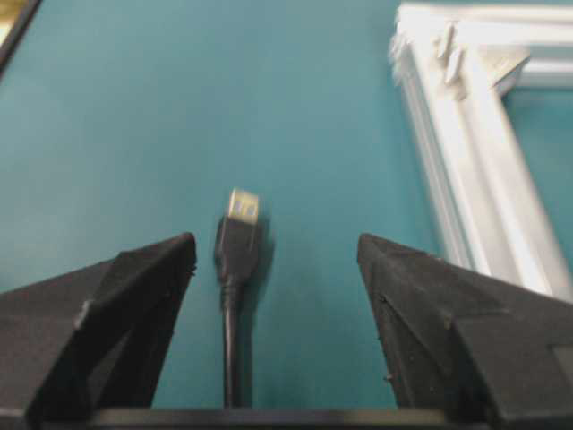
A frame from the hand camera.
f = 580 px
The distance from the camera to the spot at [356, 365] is 191 mm.
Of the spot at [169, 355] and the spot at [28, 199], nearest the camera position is the spot at [169, 355].
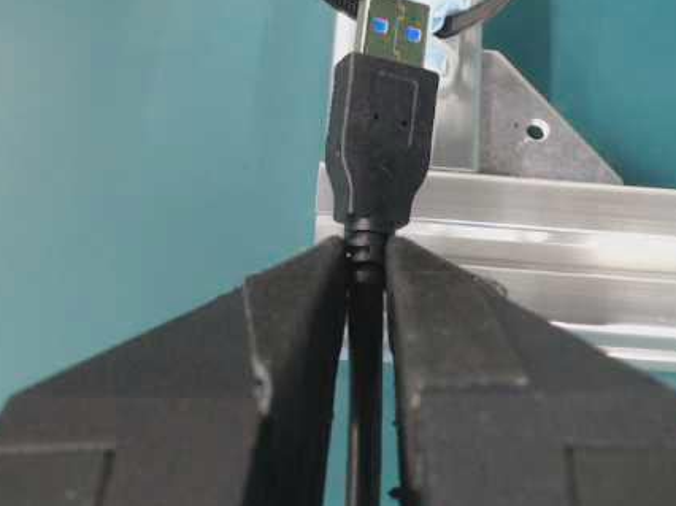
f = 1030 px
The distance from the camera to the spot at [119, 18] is 236 mm.
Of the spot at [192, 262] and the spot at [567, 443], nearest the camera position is the spot at [567, 443].
